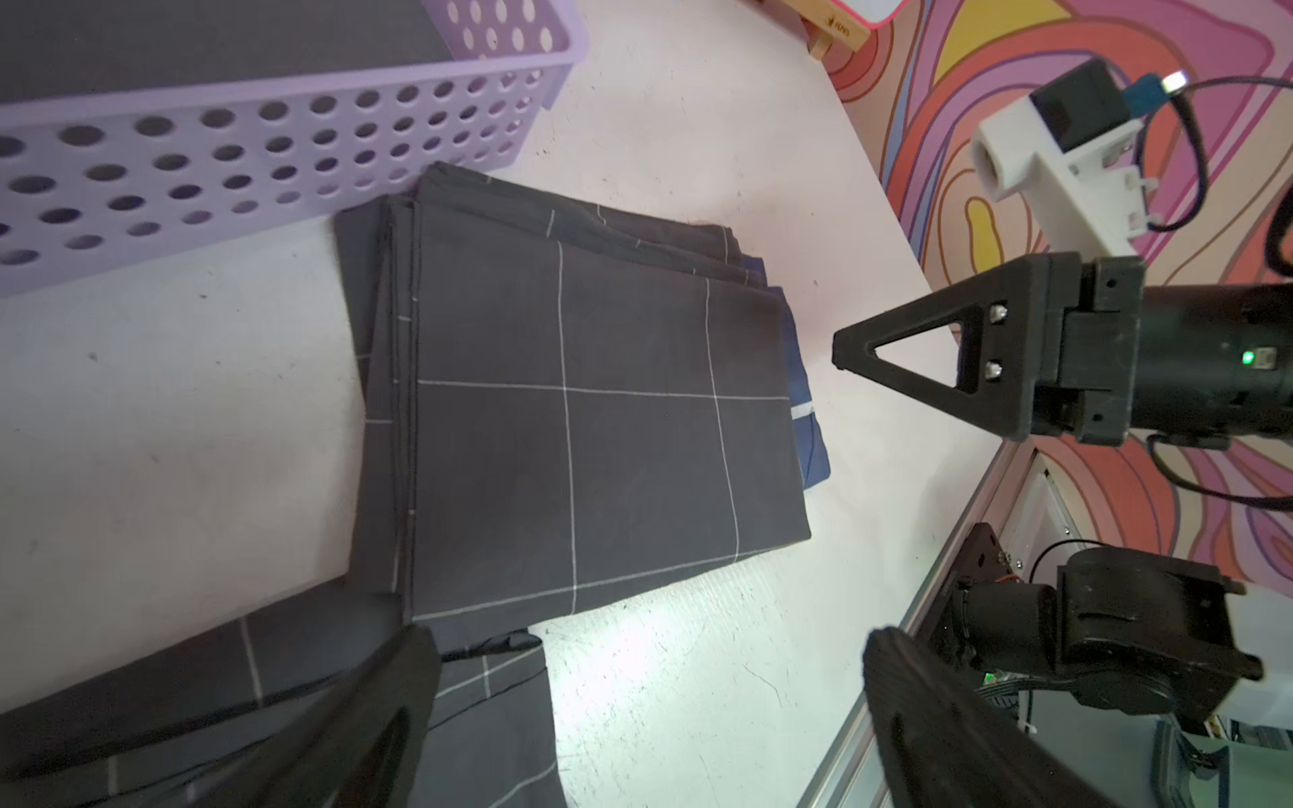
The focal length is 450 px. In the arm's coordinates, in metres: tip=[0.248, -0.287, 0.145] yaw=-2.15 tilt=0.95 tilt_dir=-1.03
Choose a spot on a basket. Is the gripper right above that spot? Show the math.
Basket: pixel (141, 175)
Going straight down, the gripper lands at: (500, 617)
Gap right in the image ≈ -0.129 m
Gap up in the image ≈ 0.119 m
Image right, in the arm's axes = (cos(yaw), sin(yaw)) = (cos(-2.15), sin(-2.15)) = (-0.547, -0.837)
Image up, in the arm's axes = (-sin(yaw), cos(yaw)) = (0.837, -0.547)
Move = gap right × image right + gap up × image up = -0.129 × (-0.547, -0.837) + 0.119 × (0.837, -0.547) = (0.170, 0.043) m
Target = tip + move = (0.248, -0.287) + (0.170, 0.043) = (0.418, -0.244) m
Length of the move = √(0.170² + 0.043²) = 0.175 m
Lined up (within 0.02 m)? 0.175 ≥ 0.02, so no
